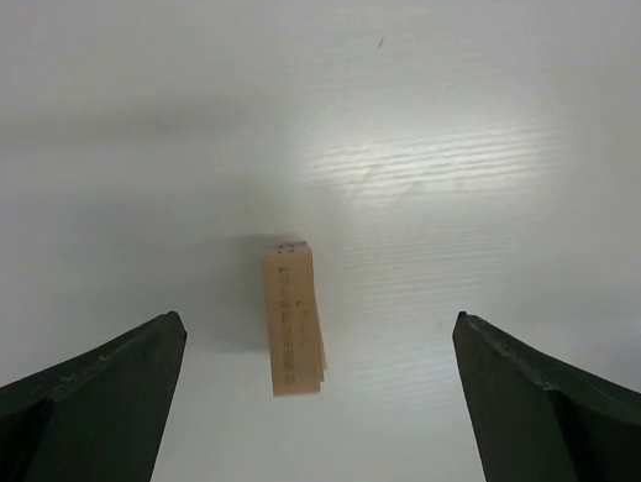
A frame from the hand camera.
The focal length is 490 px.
Q: How far is the point at (569, 137) from me, looking through this camera (cm)?
A: The point at (569, 137) sits about 31.0 centimetres away.
Q: From this vantage point, how far off is the point at (246, 350) (cm)?
A: Looks like 31.6 centimetres.
Q: Is the point at (115, 167) or the point at (293, 318) the nearer one?
A: The closer one is the point at (293, 318).
Q: What's the z-distance of the point at (498, 198) from the camera (cm)?
A: The camera is 31.3 centimetres from the point at (498, 198).
Q: Find the distance between the point at (458, 279) and the camera. Give it in cm.
A: 32.0 centimetres.
Q: From the camera, how far is the point at (595, 289) (cm)?
A: Looks like 32.9 centimetres.
